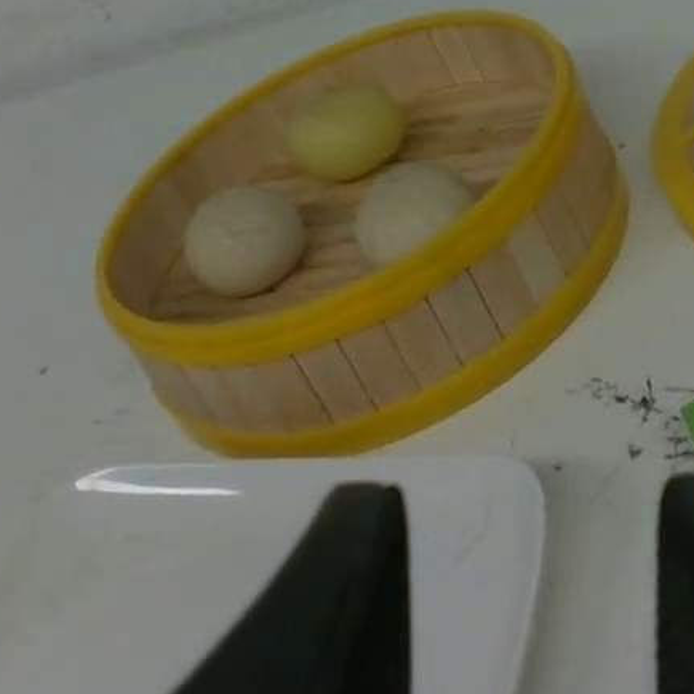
Input: Edge to edge, how wide is the basket seen at <373, 363>?
a) 19 cm
b) 27 cm
c) 40 cm
d) 58 cm
Output: a
Input: Find the depth of the basket seen at <373, 363>.
a) 83 cm
b) 49 cm
Output: b
